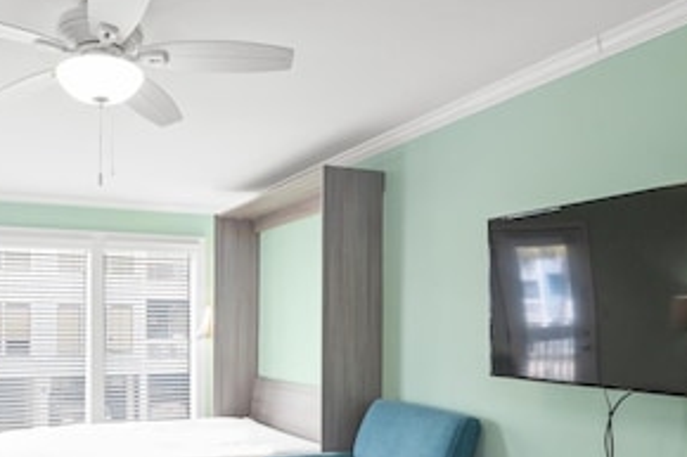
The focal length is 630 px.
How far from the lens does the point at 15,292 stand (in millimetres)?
5136

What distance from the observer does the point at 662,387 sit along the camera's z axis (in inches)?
96.3

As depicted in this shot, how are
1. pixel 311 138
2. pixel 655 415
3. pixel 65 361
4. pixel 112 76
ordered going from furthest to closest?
pixel 65 361 → pixel 311 138 → pixel 655 415 → pixel 112 76

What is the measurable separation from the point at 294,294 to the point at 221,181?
1116 millimetres

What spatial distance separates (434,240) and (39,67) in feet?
7.51

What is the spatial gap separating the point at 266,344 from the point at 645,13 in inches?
140

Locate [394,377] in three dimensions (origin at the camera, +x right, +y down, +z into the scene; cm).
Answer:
(28, 93, 395)

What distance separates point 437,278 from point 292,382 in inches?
68.2

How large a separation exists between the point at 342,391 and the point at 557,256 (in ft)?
5.18

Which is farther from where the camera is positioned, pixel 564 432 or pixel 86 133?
pixel 86 133

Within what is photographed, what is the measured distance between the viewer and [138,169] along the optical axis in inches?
184

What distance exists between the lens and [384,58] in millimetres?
3068

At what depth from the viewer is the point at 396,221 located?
13.3ft

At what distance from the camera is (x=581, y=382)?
105 inches

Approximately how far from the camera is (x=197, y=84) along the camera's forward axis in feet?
10.4

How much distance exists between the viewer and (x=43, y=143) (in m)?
3.87

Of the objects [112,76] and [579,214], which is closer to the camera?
[112,76]

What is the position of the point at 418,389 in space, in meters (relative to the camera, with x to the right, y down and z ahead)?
(0.40, 0.95, 3.78)

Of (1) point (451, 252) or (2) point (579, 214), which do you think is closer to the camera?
(2) point (579, 214)

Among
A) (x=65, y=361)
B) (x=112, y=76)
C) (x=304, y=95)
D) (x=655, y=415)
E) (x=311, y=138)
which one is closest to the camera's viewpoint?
(x=112, y=76)

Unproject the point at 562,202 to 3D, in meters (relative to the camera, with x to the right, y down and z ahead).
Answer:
(0.93, -0.09, 3.20)

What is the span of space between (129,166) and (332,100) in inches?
73.2

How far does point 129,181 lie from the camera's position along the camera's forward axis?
5052 mm
